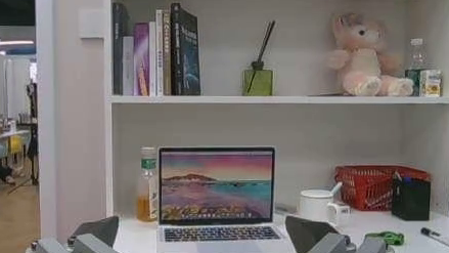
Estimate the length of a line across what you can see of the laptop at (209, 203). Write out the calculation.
Physical size ≈ 29.0 cm
Opposite edges: (160, 203), (273, 203)
Size in pixels = 273 - 160 = 113 px
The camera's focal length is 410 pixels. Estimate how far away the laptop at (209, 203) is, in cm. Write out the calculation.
Distance = focal length × physical size / size in pixels = 410 × 29.0 / 113 = 105.2 cm
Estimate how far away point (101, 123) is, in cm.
130.2
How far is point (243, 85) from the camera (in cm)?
128.4
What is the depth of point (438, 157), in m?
1.190
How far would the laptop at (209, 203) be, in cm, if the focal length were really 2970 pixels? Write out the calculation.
Distance = focal length × physical size / size in pixels = 2970 × 29.0 / 113 = 762.2 cm
